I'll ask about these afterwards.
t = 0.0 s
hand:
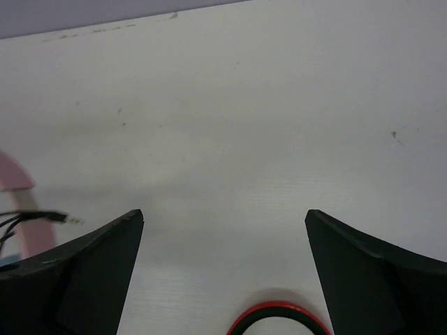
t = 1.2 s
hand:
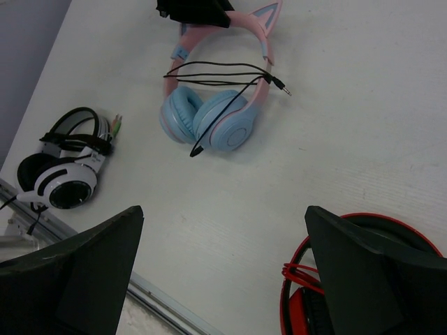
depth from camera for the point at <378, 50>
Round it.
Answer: 14 in
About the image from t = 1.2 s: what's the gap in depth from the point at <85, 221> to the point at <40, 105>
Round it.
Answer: 6 in
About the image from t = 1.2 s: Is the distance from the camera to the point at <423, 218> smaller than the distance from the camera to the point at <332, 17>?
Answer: yep
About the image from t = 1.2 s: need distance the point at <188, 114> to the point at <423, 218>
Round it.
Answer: 12 in
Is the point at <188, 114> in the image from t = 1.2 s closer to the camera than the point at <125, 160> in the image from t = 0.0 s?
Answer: yep
